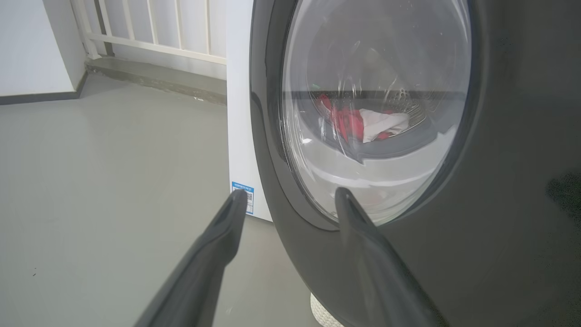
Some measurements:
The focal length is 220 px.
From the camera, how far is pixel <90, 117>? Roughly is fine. Approximately 112 cm.
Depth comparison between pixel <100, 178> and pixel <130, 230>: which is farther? Pixel <100, 178>.
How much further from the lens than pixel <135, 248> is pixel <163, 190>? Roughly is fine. Approximately 18 cm.
